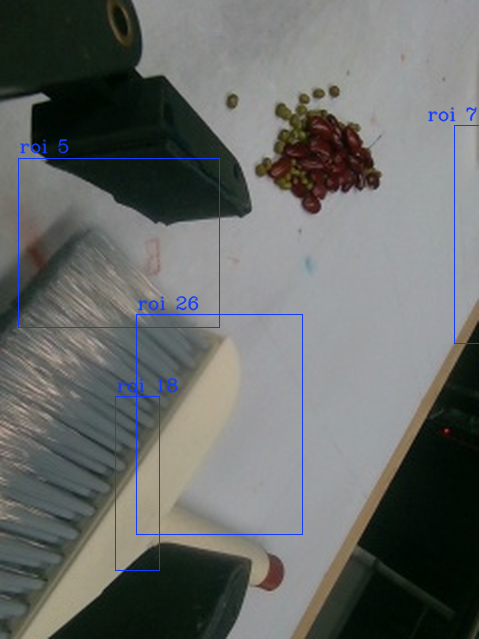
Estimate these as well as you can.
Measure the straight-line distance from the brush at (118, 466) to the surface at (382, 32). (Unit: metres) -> approximately 0.258 m
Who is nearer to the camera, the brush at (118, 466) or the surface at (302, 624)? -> the brush at (118, 466)
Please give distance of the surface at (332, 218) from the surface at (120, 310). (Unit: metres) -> approximately 0.150 m
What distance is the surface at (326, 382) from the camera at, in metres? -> approximately 0.295 m
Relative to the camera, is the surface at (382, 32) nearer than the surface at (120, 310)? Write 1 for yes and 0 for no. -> 0
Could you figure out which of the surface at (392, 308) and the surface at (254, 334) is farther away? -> the surface at (392, 308)
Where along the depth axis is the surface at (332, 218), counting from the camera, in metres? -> approximately 0.253 m
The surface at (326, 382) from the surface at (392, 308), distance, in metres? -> approximately 0.092 m
